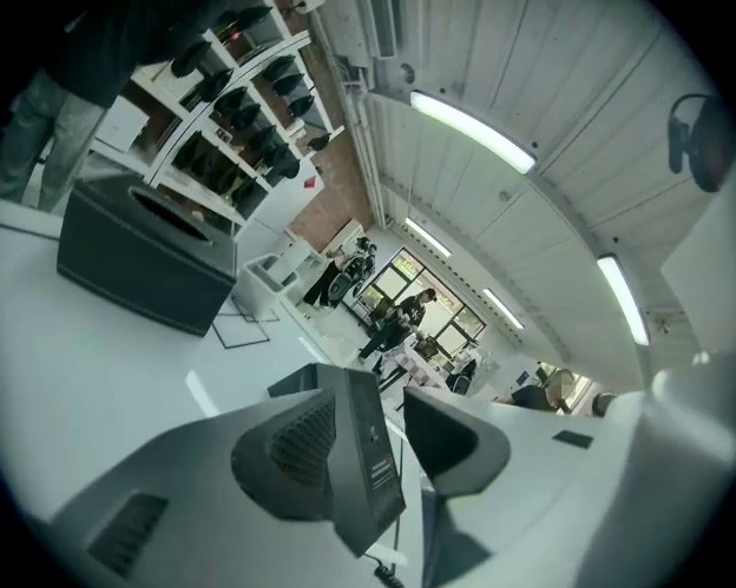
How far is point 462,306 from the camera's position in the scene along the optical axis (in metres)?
4.71

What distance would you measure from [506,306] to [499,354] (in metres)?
1.98

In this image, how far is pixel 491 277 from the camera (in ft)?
10.09

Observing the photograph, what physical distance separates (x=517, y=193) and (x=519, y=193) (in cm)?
3.4

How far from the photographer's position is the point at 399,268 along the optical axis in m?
5.27

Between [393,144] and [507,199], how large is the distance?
2.05m

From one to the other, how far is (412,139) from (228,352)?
3201mm

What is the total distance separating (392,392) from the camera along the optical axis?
10.272 ft

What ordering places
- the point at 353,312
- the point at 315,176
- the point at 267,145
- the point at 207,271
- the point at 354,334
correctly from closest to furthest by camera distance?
the point at 207,271, the point at 267,145, the point at 315,176, the point at 354,334, the point at 353,312

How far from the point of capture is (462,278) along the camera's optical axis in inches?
182.76

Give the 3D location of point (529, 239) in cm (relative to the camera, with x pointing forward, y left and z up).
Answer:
(191.1, -223.5, 76.9)

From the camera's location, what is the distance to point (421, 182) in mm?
2870

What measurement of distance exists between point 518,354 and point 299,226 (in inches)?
255.23

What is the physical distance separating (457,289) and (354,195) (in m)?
3.72

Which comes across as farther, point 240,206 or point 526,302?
point 526,302

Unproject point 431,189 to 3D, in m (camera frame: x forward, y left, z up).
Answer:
(2.844, -1.131, 1.905)

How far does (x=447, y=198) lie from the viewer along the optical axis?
2.72 meters

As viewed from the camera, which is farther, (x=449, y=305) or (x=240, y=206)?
(x=449, y=305)

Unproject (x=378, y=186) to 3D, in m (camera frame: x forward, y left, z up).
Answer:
(3.421, -0.205, 2.269)

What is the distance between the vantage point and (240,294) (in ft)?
1.01

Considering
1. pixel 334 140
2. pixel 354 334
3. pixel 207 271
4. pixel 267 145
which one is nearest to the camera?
pixel 207 271

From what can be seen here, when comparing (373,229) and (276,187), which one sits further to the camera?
(373,229)

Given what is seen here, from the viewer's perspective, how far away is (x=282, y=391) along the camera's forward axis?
0.20 meters
